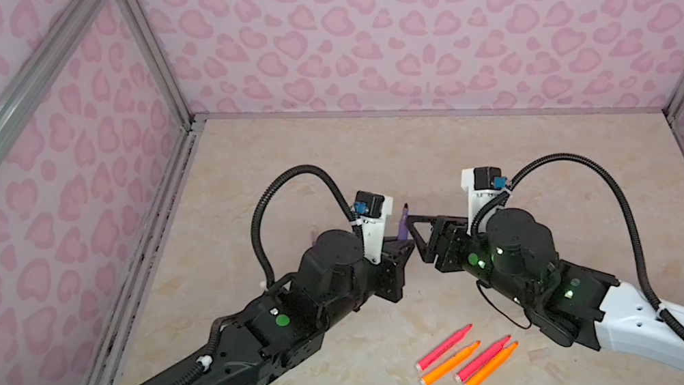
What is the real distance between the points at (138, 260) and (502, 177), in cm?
78.3
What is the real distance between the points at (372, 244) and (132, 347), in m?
0.53
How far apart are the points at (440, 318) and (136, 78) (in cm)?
79.1
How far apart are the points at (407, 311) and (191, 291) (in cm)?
41.1
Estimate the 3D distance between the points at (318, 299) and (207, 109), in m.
0.83
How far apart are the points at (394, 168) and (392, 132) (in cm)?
10.8
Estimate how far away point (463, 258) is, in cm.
66.7
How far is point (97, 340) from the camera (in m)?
0.93
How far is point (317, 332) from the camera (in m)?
0.58
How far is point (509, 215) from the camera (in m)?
0.59
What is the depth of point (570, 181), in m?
1.10
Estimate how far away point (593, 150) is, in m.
1.16
